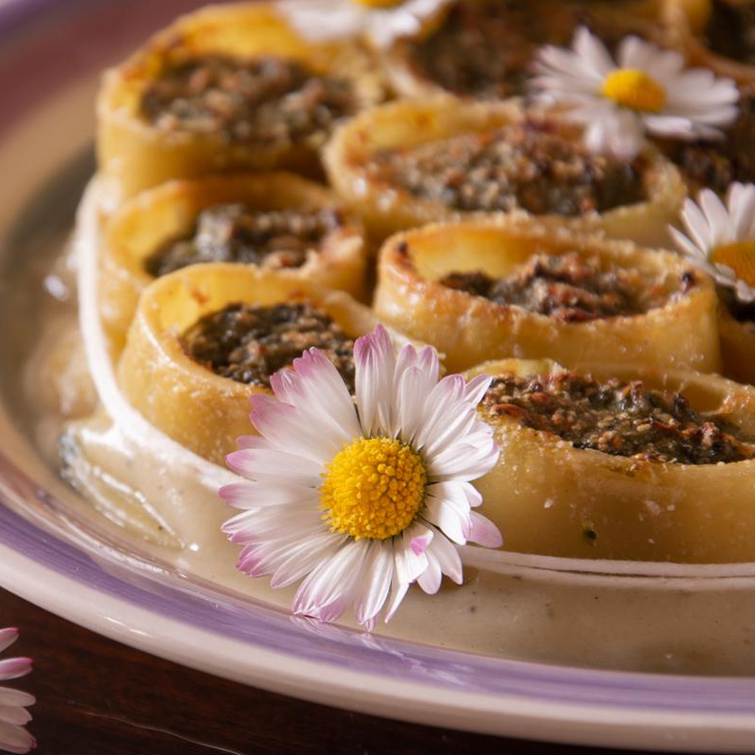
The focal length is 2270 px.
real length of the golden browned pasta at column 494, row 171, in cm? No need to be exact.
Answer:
3 centimeters
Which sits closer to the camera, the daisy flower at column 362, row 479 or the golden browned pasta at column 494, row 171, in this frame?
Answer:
The daisy flower
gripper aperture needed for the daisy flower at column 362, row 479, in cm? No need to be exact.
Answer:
2 centimeters
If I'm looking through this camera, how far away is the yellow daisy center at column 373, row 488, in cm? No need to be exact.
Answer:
17 centimeters
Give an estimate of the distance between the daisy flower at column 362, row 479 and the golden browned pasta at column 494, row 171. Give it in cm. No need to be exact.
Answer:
5 centimeters
